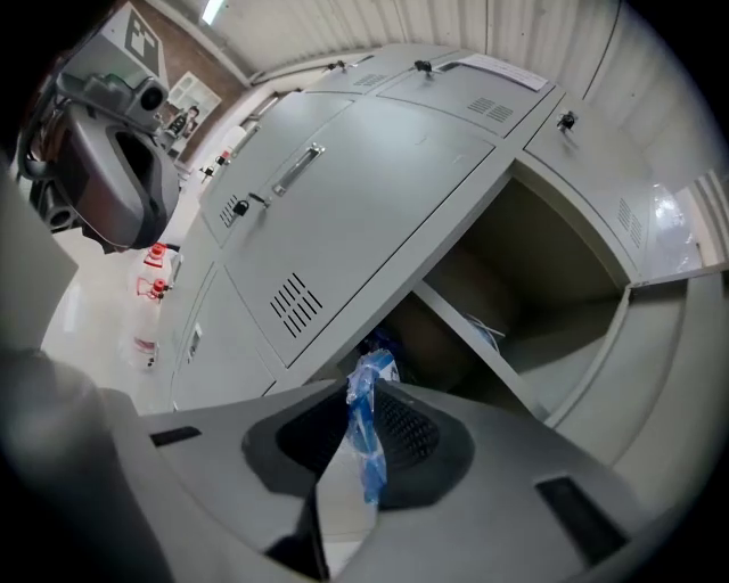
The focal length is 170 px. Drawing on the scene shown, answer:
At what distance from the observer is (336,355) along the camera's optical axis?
19.7 cm

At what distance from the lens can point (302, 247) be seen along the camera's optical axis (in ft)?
0.716

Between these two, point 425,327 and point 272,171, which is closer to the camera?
point 272,171

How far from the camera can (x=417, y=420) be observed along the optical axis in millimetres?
64

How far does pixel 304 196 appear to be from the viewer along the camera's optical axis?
0.227m

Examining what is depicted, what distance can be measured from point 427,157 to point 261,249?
0.894 ft

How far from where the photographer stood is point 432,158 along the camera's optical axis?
180 mm

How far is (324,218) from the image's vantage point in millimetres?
213

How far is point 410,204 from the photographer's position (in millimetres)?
182

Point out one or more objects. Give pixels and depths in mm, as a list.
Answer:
- packet (366, 424): 104 mm

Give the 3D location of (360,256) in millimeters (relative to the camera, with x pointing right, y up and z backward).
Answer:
(-4, 42, -194)

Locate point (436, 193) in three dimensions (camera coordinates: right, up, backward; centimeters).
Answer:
(8.4, 11.7, -17.5)

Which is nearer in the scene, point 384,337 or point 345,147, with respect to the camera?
point 345,147

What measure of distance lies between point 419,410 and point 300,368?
0.181 metres

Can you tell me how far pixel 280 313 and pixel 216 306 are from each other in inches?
7.22

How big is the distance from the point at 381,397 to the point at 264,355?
204 millimetres

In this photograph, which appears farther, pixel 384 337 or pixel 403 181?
pixel 384 337

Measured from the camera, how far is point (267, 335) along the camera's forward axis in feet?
0.737
